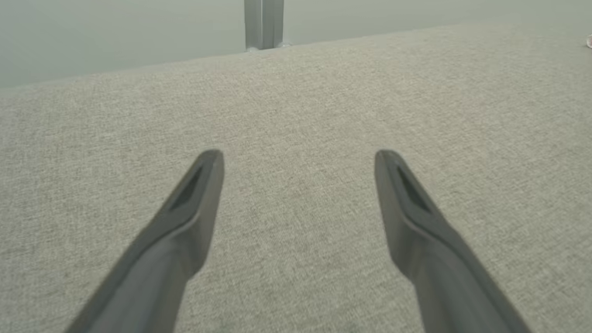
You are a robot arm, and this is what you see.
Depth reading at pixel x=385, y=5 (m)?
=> About 0.746 metres.
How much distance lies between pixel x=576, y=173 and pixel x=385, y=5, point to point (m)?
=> Looks like 0.619 metres.
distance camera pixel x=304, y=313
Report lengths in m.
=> Maybe 0.149 metres.
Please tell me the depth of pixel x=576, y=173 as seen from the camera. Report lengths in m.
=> 0.222 metres.
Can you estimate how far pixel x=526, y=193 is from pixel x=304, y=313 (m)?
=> About 0.139 metres.
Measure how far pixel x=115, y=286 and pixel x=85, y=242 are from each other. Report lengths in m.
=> About 0.119 metres apart.
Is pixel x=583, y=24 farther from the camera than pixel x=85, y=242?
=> yep
